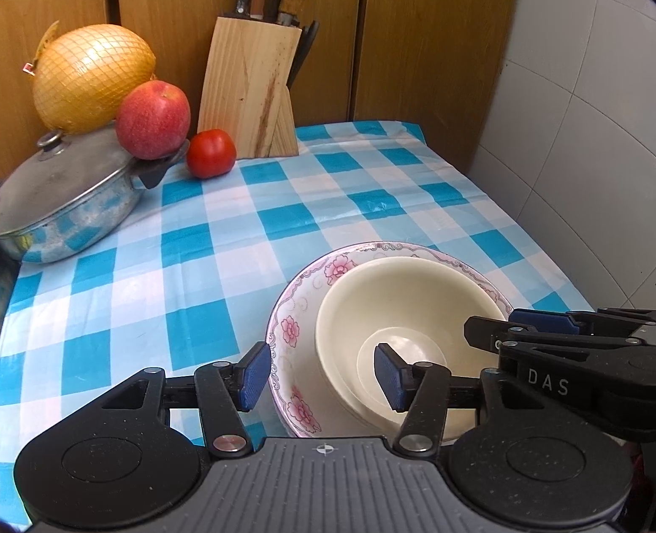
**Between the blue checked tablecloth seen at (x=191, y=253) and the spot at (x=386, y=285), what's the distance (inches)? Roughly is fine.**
About 8 inches

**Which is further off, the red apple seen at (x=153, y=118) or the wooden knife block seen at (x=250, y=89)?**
The wooden knife block

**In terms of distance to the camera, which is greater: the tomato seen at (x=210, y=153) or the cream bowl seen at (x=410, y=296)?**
The tomato

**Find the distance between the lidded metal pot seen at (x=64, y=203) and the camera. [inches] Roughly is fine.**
About 9 inches

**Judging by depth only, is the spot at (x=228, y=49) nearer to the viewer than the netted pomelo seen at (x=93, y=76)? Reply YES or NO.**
NO

